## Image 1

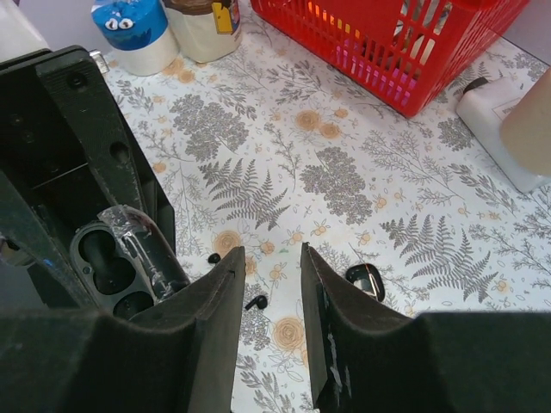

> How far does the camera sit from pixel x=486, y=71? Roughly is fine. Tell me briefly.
Somewhere near 56 centimetres.
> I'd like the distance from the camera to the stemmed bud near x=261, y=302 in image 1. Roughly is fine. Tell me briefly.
Its depth is about 44 centimetres.
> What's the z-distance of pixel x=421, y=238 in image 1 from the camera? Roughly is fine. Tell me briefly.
I'd estimate 46 centimetres.
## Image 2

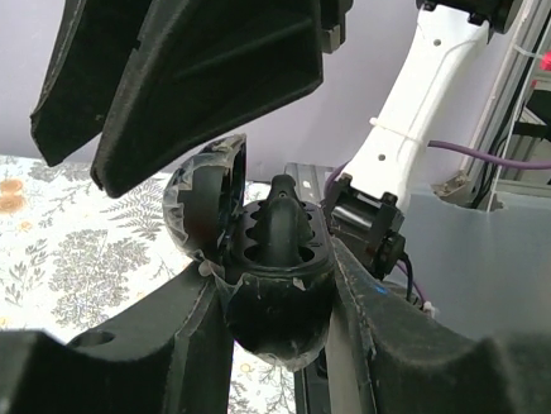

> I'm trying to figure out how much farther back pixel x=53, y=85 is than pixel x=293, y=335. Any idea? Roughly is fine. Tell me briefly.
4 centimetres, approximately.
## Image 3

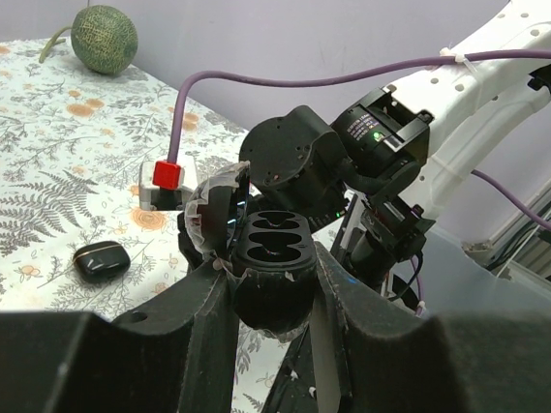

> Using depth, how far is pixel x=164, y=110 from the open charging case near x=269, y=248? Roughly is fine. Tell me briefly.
My estimate is 68 centimetres.
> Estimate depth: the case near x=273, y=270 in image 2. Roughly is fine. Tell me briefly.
Its depth is about 10 centimetres.
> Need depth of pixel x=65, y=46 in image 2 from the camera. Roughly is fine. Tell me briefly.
14 centimetres, roughly.
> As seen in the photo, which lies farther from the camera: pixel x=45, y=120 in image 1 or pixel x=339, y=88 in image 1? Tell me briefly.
Pixel x=339, y=88 in image 1 is further away.
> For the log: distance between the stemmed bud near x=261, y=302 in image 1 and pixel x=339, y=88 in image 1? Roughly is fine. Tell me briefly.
It's about 37 centimetres.
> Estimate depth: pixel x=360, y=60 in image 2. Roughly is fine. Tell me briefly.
Estimated at 69 centimetres.
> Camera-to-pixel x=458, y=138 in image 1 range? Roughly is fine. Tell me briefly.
Depth: 51 centimetres.
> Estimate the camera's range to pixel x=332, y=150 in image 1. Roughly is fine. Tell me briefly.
Somewhere near 52 centimetres.
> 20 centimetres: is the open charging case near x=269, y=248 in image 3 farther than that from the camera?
no
